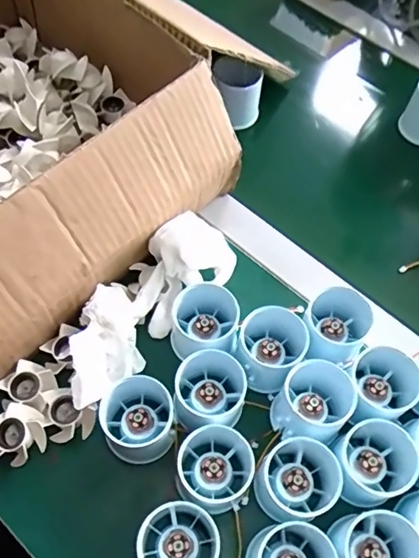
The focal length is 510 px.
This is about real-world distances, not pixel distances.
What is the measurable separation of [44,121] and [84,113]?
0.039 m

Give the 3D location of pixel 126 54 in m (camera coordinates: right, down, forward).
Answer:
(-0.080, -0.215, 0.509)

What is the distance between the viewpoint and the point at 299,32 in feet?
2.570

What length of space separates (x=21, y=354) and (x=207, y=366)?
14.6 centimetres

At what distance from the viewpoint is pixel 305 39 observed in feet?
2.572

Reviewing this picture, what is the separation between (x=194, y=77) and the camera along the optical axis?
0.420 metres

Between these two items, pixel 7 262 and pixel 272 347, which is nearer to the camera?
pixel 7 262

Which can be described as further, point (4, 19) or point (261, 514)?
point (4, 19)

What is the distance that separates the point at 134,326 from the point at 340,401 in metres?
0.175

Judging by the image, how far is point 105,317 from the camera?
1.307ft

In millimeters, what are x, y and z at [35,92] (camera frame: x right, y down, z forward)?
(-163, -173, 489)

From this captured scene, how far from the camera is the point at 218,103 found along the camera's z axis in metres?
0.443

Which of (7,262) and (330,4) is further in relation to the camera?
(330,4)

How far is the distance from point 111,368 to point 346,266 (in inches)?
33.96

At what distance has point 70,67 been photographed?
50.7 cm

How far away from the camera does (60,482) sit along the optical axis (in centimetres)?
37.6

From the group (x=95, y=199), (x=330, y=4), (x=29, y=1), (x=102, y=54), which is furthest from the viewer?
(x=330, y=4)

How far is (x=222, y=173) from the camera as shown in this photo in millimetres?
470

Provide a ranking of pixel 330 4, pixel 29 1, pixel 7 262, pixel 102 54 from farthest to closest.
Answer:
pixel 330 4 → pixel 29 1 → pixel 102 54 → pixel 7 262

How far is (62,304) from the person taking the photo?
394 mm

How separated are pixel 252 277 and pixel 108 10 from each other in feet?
0.916

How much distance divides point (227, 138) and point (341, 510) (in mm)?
315

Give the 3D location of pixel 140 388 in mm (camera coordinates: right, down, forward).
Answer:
(-53, 85, 387)
